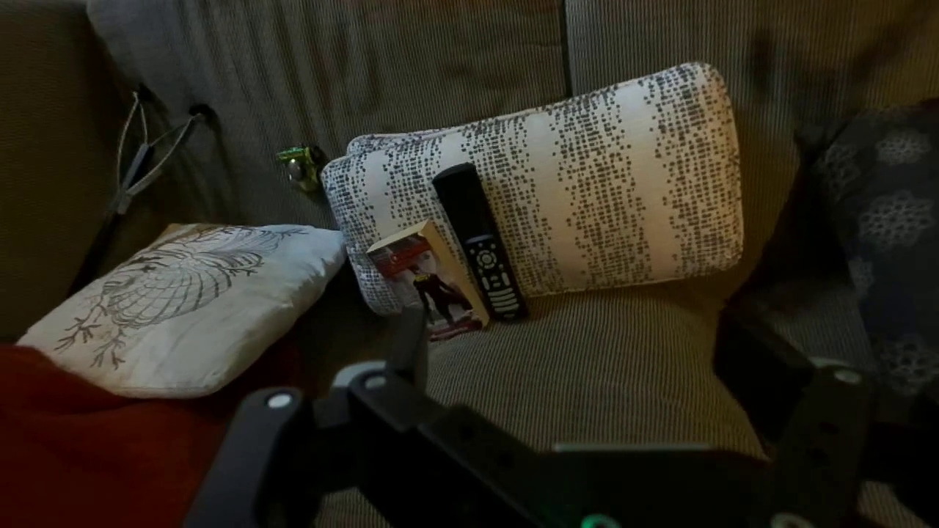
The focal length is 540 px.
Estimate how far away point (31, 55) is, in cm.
83.8
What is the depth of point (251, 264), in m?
0.856
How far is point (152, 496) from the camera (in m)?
0.633
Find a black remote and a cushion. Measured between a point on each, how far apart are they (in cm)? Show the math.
Black remote: at (481, 238), depth ~ 71.0 cm
Cushion: at (601, 191), depth ~ 67.5 cm
Difference in the image plane ~ 16.0 cm
Depth difference = 71.0 - 67.5 = 3.5 cm
Total distance = sqrt(difference in the image plane**2 + depth difference**2) = sqrt(16.0**2 + 3.5**2) = 16.4 cm
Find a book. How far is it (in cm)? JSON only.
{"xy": [433, 282], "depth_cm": 75.1}
